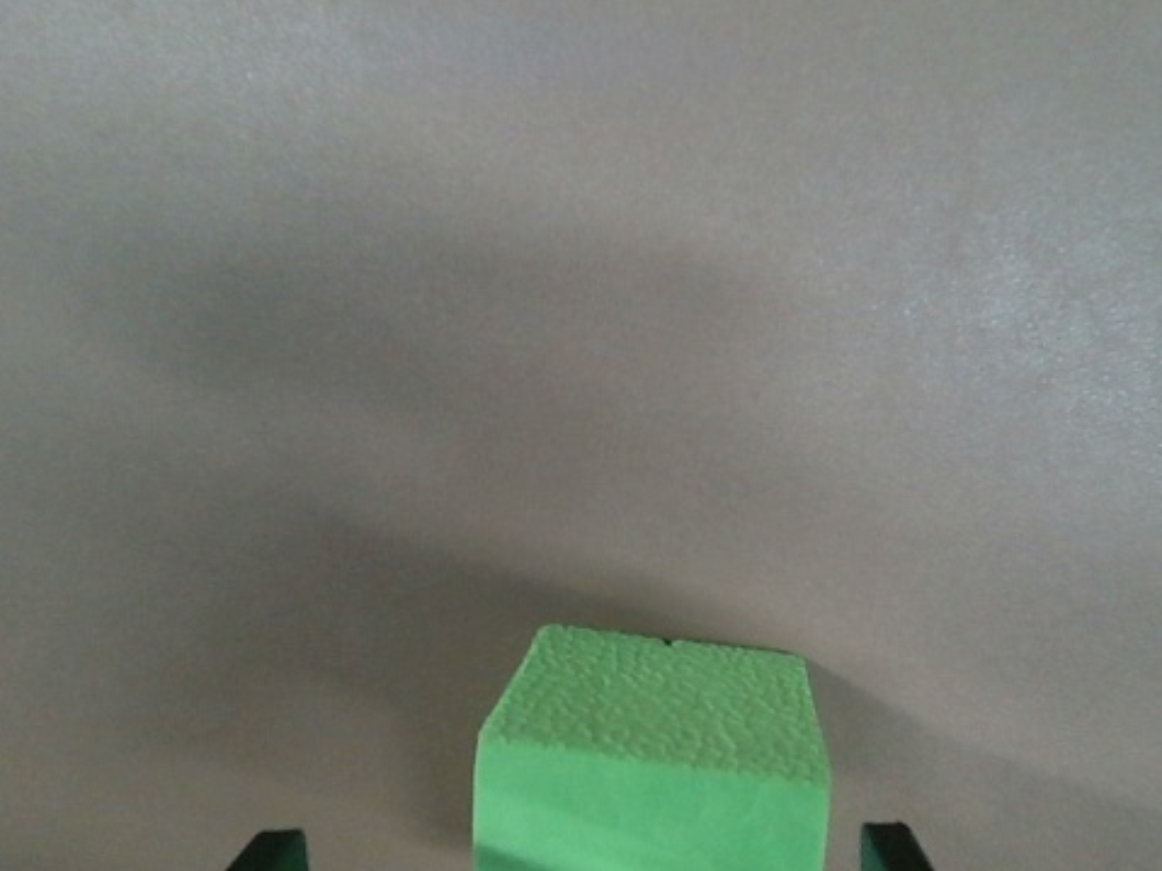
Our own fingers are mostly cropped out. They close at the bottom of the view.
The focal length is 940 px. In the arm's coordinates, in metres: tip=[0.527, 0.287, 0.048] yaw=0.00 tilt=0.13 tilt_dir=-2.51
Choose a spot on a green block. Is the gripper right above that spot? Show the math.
Green block: pixel (651, 772)
Going straight down, the gripper lands at: (586, 837)
Offset right in the image ≈ 0.012 m
Offset up in the image ≈ 0.015 m
Image right, in the arm's axes = (cos(yaw), sin(yaw)) = (cos(0.00), sin(0.00)) = (1.000, 0.000)
Image up, in the arm's axes = (-sin(yaw), cos(yaw)) = (0.000, 1.000)
Move = offset right · image right + offset up · image up = 0.012 · (1.000, 0.000) + 0.015 · (0.000, 1.000) = (0.012, 0.015) m
Target = tip + move = (0.527, 0.287) + (0.012, 0.015) = (0.539, 0.302) m
Distance to move = √(0.012² + 0.015²) = 0.019 m
Lined up (within 0.02 m)? 0.019 < 0.02, so yes
